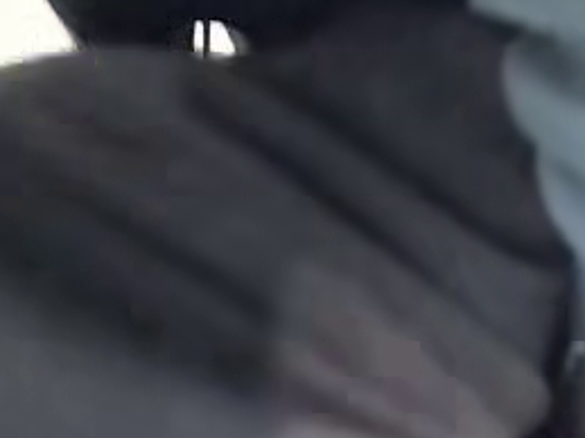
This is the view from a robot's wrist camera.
Query: Taking 34 mm as the threshold, is pixel [267, 290] beyond it from the camera? Answer yes or no.
Result: Yes
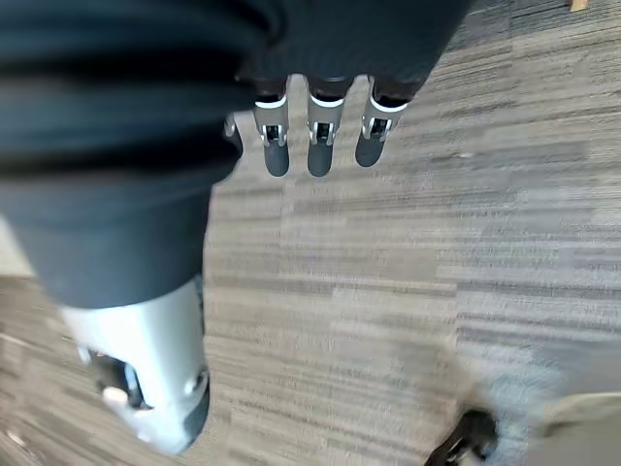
Query: Taking 500 mm as the threshold, is pixel [45, 348] beyond it from the camera? Answer yes or no.
Result: Yes
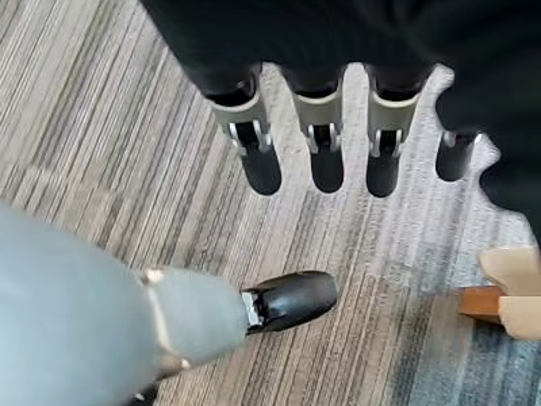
Query: Taking 230 mm as the threshold, is pixel [81, 255] beyond it from the camera? Answer yes or no.
Result: No
